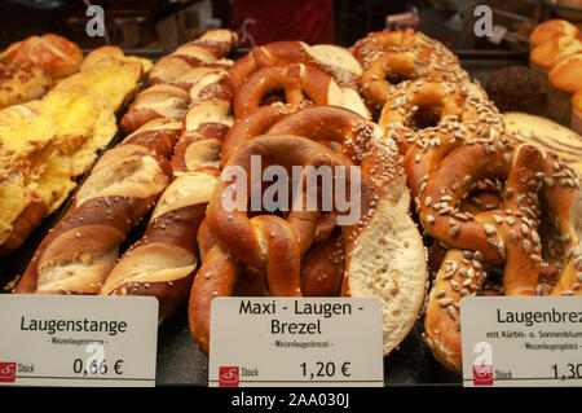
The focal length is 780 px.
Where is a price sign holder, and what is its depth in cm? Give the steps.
Position in the image: (295, 342)
Edges: (210, 342), (382, 342)
Size in the image = 382 - 210 = 172 px
Real size ≈ 10.2 cm
Depth = focal length * real size / size in the image = 780 * 10.2 / 172 = 46.3 cm
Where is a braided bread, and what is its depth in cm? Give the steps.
Position in the image: (179, 205)
Edges: (161, 321), (225, 73)
Size in the image = sqrt((225 - 161)^2 + (321 - 73)^2) = 256 px
Real size ≈ 19.0 cm
Depth = focal length * real size / size in the image = 780 * 19.0 / 256 = 57.9 cm
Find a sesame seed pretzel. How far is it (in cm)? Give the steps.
Position in the image: (402, 62)
Edges: (361, 64), (457, 60)
Size in the image = sqrt((457 - 361)^2 + (64 - 60)^2) = 96 px
Real size ≈ 9.1 cm
Depth = focal length * real size / size in the image = 780 * 9.1 / 96 = 73.9 cm
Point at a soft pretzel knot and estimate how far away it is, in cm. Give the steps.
Position in the image: (300, 234)
Edges: (207, 214), (422, 258)
Size in the image = sqrt((422 - 207)^2 + (258 - 214)^2) = 219 px
Real size ≈ 14.5 cm
Depth = focal length * real size / size in the image = 780 * 14.5 / 219 = 51.6 cm
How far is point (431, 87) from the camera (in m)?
0.657
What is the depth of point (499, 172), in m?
0.565
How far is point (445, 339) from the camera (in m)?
0.500
